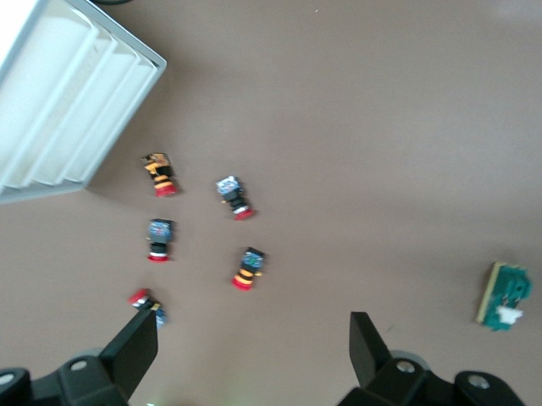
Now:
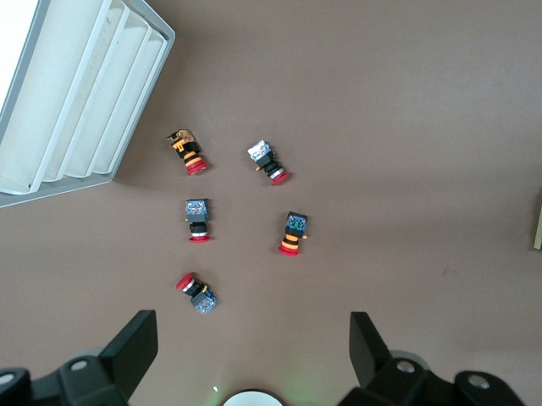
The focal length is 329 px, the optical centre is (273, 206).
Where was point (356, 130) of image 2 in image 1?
[323, 181]
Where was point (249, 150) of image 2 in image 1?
[218, 183]
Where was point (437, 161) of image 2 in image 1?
[396, 223]
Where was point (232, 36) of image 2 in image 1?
[220, 74]
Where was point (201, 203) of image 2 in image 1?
[165, 225]
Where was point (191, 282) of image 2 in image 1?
[144, 298]
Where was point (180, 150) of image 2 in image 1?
[152, 172]
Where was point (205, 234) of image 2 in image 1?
[164, 255]
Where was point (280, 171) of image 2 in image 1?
[245, 208]
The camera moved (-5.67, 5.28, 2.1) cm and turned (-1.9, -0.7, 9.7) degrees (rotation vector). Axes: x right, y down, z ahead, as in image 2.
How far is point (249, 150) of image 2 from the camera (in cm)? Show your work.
Match in image 1: (218, 183)
Lens distortion: small
Without the rotation = (218, 183) rotated by (1.9, 0.7, -9.7) degrees = (218, 181)
Shift in x = 218 - 249 = -31 px
Pixels from centre = 218 - 273 = -55 px
Depth = (focal length * move right - pixels from centre * move ahead) / shift = (329 * (-5.67) - (-55) * 2.1) / (-31) = (-1865.43 - (-115.5)) / (-31) = -1749.93 / (-31) = 56.4 cm
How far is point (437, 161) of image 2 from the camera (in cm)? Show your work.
Match in image 1: (396, 223)
Lens distortion: small
Without the rotation = (396, 223) rotated by (1.9, 0.7, -9.7) degrees = (401, 191)
Shift in x = 401 - 437 = -36 px
Pixels from centre = 401 - 273 = 128 px
Depth = (focal length * move right - pixels from centre * move ahead) / shift = (329 * (-5.67) - 128 * 2.1) / (-36) = (-1865.43 - 268.8) / (-36) = -2134.23 / (-36) = 59.3 cm
